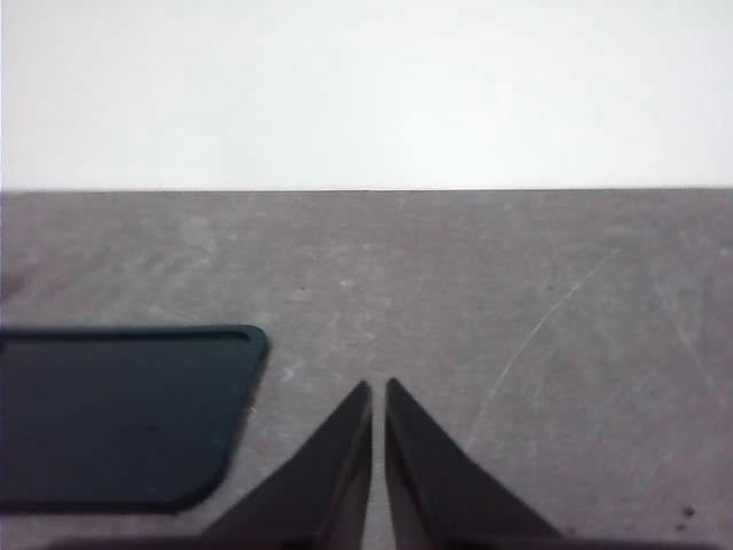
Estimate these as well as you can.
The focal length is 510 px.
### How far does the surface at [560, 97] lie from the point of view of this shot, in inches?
25.7 inches

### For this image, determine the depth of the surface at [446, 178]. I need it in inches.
27.9 inches

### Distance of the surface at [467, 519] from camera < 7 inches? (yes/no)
yes

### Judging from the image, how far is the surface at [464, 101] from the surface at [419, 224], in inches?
7.1 inches

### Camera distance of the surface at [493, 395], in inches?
13.3 inches

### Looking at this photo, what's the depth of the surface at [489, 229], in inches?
23.2 inches

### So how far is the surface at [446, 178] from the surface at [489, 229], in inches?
5.8 inches

